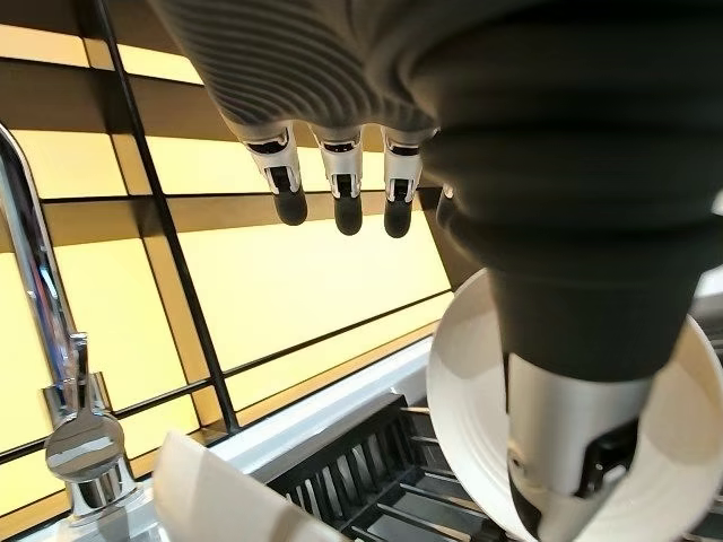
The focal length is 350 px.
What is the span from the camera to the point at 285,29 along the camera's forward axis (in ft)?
0.201

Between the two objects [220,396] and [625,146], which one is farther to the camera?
[220,396]

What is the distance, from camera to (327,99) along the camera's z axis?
8.1 centimetres

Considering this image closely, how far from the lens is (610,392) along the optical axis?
2.42 inches

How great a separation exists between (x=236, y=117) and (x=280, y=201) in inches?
2.76

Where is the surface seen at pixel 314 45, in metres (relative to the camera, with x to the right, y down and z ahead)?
(-0.010, -0.044, 0.064)

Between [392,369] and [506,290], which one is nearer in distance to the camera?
[506,290]

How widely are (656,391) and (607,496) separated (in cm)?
19.6

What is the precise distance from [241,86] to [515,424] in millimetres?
95

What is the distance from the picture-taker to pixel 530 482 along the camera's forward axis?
7.8cm

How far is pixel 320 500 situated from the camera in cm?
38.4

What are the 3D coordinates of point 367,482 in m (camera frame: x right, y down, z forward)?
(-0.002, 0.227, 0.422)

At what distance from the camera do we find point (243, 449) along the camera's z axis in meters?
0.404

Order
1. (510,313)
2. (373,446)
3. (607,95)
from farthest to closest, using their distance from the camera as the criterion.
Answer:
(373,446) > (510,313) > (607,95)

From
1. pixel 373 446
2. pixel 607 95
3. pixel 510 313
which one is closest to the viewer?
pixel 607 95

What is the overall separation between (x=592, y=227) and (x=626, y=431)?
0.042m

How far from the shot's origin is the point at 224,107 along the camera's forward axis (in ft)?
0.293

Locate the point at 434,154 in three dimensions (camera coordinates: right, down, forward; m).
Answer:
(0.011, -0.023, 0.060)

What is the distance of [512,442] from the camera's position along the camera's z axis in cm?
8.0

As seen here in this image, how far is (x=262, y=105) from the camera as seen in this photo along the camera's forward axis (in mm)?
85

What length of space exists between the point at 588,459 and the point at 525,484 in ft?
0.055

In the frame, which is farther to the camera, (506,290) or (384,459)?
(384,459)

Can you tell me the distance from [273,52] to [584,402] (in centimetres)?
8.6
